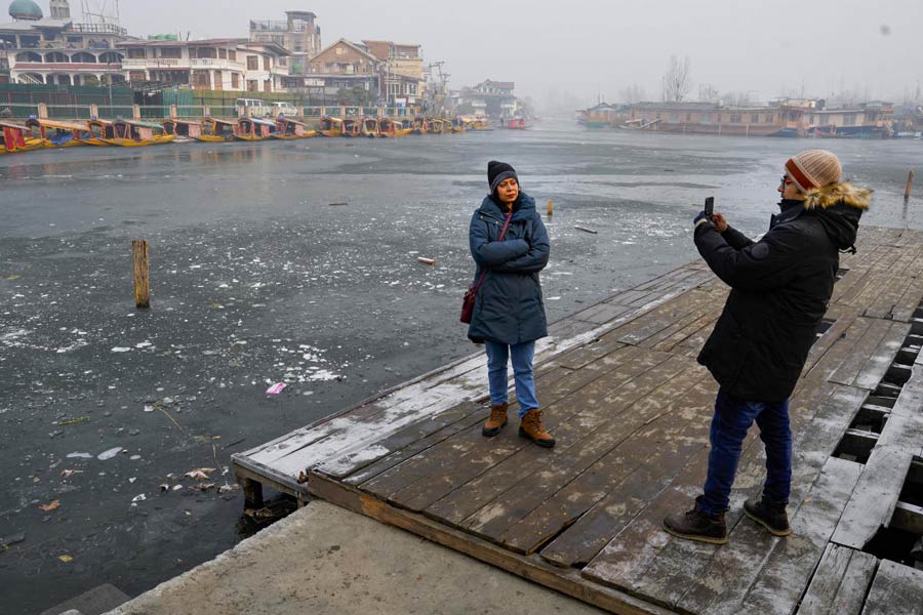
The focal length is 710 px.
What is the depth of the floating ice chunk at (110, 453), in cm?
550.4
